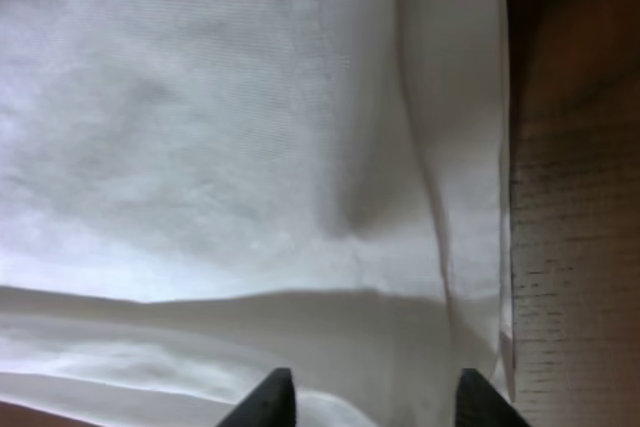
[INFO] the white cloth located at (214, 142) left-right relation to gripper: Left.
[INFO] in-hand camera vertical offset from the gripper axis to the white cloth: 4.1 centimeters up.
[INFO] fingertip approach distance the white cloth: 5.4 centimeters.
